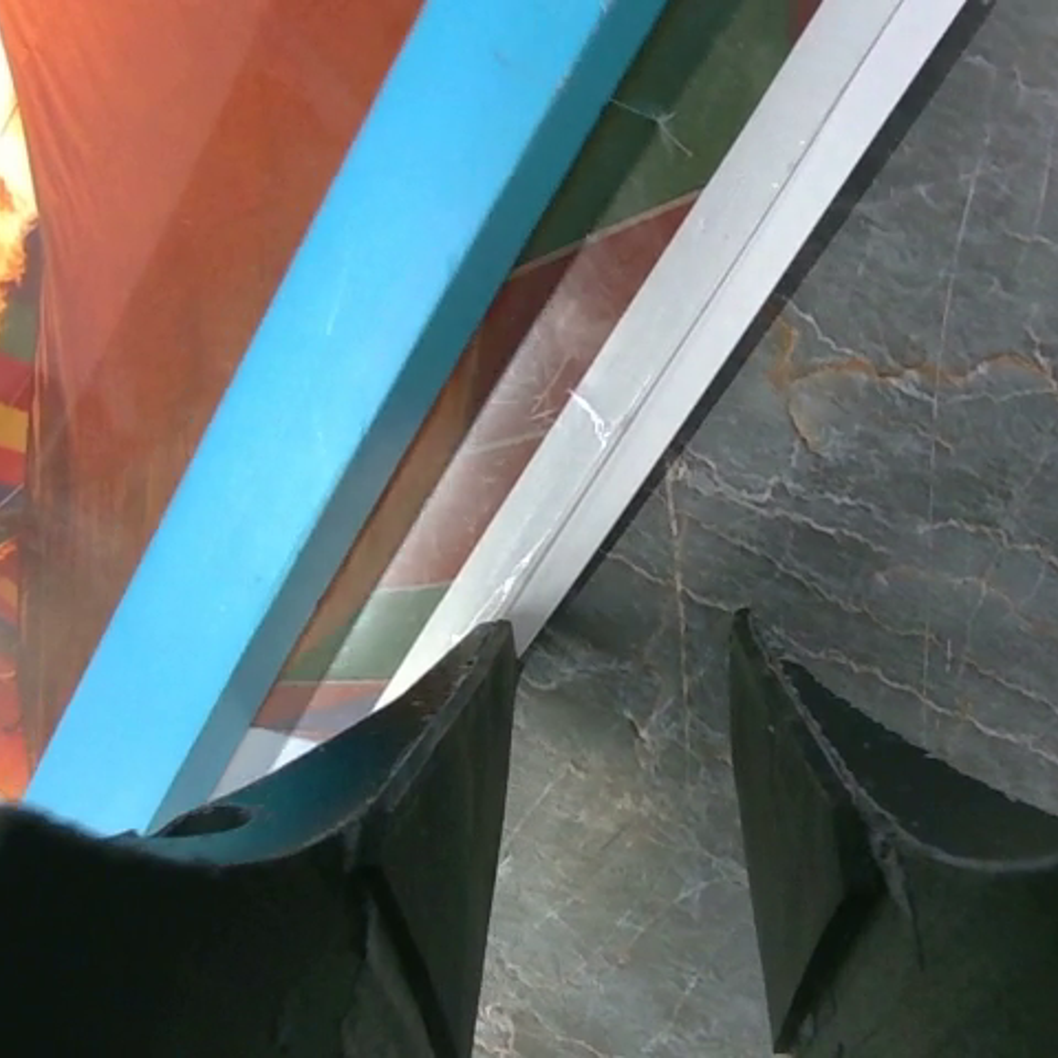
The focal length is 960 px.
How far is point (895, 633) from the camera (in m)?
0.15
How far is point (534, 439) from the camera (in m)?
0.15
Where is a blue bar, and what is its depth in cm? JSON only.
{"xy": [508, 67], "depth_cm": 13.3}
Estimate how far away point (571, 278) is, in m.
0.14
